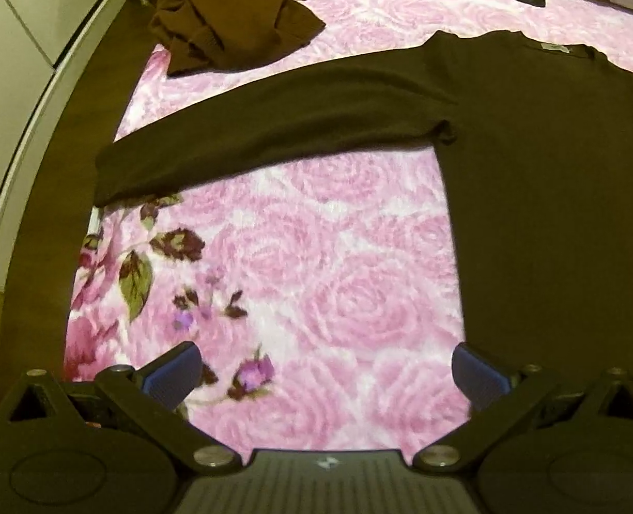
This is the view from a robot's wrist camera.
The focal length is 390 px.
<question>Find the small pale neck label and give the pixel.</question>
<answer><555, 47></answer>
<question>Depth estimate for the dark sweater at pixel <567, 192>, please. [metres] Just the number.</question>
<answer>0.384</answer>
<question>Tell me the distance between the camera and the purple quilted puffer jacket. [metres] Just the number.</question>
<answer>no purple quilted puffer jacket in this image</answer>
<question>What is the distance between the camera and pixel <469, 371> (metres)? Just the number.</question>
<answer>0.116</answer>
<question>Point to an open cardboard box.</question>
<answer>not in this picture</answer>
